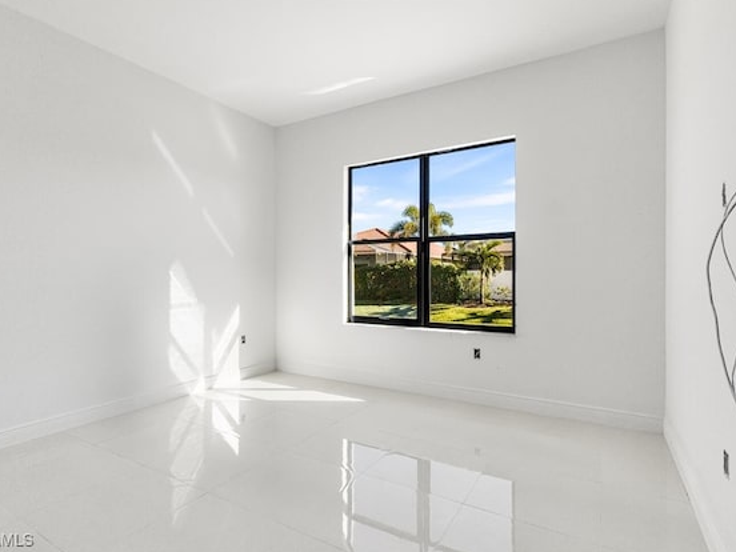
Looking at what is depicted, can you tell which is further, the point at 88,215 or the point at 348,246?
the point at 348,246

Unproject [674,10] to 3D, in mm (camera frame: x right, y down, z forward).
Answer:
(1984, -1725, 2660)

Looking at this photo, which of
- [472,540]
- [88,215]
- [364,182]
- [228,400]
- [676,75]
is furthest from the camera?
[364,182]

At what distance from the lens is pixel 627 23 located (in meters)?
2.94

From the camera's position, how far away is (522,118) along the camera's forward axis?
11.5 ft

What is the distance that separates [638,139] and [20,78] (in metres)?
4.44

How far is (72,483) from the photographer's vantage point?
91.4 inches

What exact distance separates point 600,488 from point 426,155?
10.2ft

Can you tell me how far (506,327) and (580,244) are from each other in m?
0.93

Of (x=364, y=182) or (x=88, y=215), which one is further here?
(x=364, y=182)

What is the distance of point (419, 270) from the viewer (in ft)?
13.7

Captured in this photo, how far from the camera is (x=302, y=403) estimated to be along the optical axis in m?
3.75

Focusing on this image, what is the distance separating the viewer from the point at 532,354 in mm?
3465

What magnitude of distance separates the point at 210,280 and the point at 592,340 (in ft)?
11.7

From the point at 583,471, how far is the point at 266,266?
371 cm

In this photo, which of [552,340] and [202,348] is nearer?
[552,340]

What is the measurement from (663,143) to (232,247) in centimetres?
397

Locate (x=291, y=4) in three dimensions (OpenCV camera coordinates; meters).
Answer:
(-0.52, -1.83, 2.77)

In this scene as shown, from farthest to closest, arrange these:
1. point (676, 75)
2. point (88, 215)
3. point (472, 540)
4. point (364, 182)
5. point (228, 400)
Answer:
point (364, 182) → point (228, 400) → point (88, 215) → point (676, 75) → point (472, 540)

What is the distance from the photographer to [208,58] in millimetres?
3449

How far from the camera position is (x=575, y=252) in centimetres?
330

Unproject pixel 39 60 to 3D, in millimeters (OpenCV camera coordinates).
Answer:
(-2360, -1547, 2951)

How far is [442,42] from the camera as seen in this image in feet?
10.5
